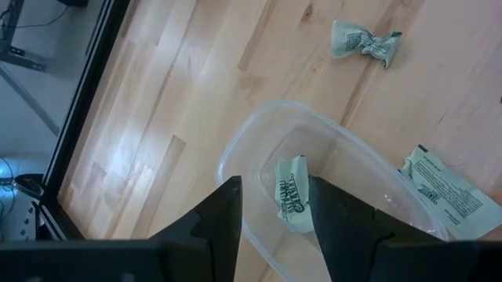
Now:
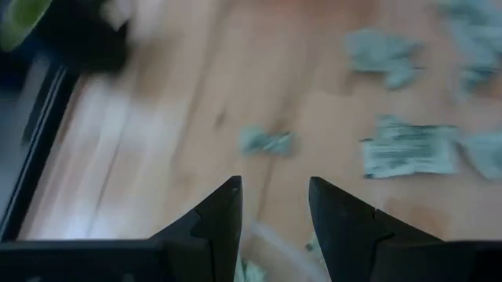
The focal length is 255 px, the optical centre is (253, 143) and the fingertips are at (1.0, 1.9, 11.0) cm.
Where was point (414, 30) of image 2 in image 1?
out of view
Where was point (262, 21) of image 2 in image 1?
out of view
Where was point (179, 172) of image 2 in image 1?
[244, 77]
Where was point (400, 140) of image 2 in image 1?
out of view
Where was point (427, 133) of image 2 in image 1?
out of view
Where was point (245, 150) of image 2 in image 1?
[335, 51]
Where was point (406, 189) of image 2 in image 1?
out of view
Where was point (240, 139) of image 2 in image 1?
[331, 36]
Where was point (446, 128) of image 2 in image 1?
out of view
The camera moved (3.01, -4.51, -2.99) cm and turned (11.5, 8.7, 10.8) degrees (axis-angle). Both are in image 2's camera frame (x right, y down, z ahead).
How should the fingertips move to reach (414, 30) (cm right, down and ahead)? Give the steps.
In image 1: out of view, so can't triangulate
Depth by eye ≈ 21.9 cm
Right of the camera ≈ 14.1 cm
Down from the camera ≈ -9.9 cm
From the fingertips = (right, down, depth) - fingertips = (14.1, -9.9, 21.9) - (1.0, 1.9, 11.0) = (13.1, -11.8, 10.9) cm
If I closed now, would that point be between the fingertips? no
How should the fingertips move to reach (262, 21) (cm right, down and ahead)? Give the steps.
In image 1: out of view, so can't triangulate
Depth by eye ≈ 28.2 cm
Right of the camera = (x - centre x) * depth / focal length = (262 - 253) * 28.2 / 255 = 1.0 cm
Down from the camera = (y - centre y) * depth / focal length = (21 - 143) * 28.2 / 255 = -13.5 cm
From the fingertips = (right, down, depth) - fingertips = (1.0, -13.5, 28.2) - (1.0, 1.9, 11.0) = (0.0, -15.4, 17.2) cm
If I closed now, would that point be between the fingertips? no
